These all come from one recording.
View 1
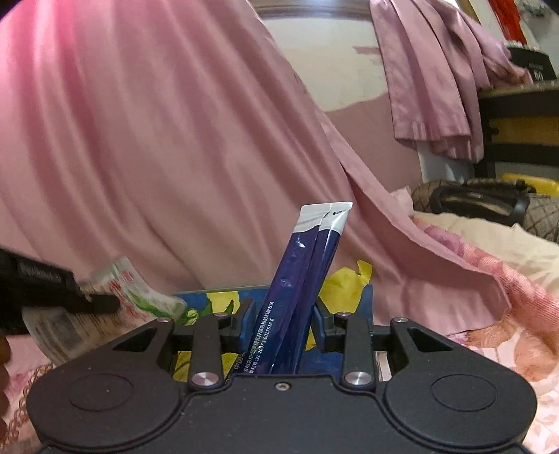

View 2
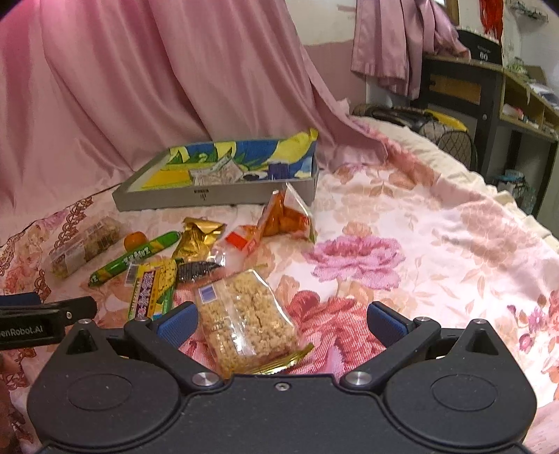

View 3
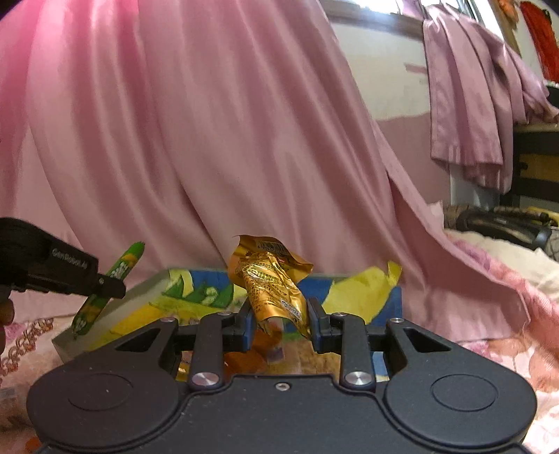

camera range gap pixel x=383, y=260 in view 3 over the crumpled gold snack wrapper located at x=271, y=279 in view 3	183 millimetres
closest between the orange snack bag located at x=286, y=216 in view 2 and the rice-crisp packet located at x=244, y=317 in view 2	The rice-crisp packet
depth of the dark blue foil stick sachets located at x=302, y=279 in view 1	138 millimetres
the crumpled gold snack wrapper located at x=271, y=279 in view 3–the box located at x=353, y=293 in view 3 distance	209 millimetres
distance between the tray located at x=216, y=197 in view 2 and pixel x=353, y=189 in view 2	214 millimetres
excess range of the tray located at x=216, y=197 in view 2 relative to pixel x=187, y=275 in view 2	108 millimetres
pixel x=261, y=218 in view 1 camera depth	351 millimetres
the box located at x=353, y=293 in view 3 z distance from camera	313 millimetres
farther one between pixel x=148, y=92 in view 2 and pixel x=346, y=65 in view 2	Pixel x=346, y=65 in view 2
